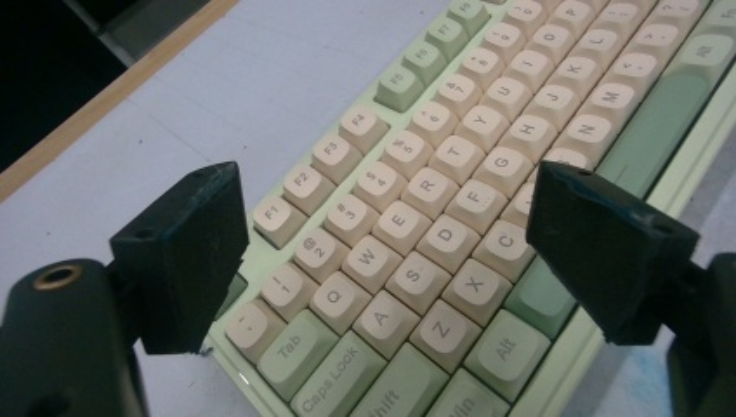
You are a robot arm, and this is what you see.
- how far away is the keyboard at [486, 146] from the camera in this shot
- The depth is 6.2 inches.
- From this vantage point, how far off is the point at [386, 136]?
- 6.8 inches, roughly.
- How far into the scene is the point at [323, 377], counting from the camera?
- Approximately 4.9 inches.
- Estimate the camera's range to the point at [417, 402].
- I'd estimate 4.5 inches.
